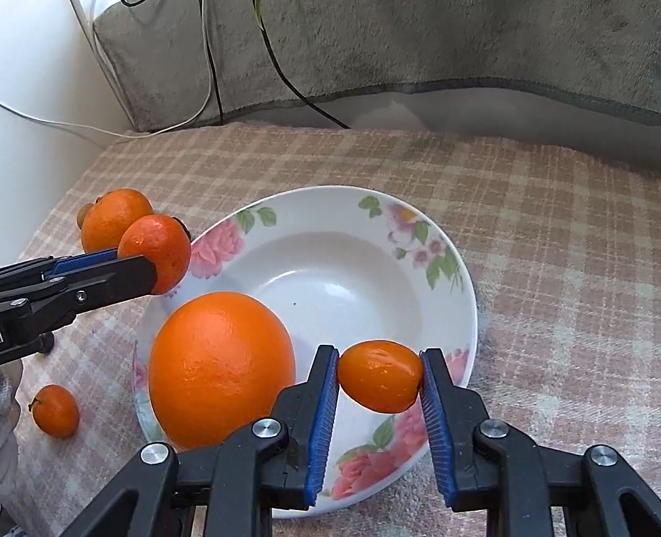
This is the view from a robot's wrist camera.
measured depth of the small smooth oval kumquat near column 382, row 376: 4.3 inches
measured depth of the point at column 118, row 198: 10.6 inches
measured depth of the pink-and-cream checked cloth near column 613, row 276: 6.6 inches
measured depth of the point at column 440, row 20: 8.8 inches
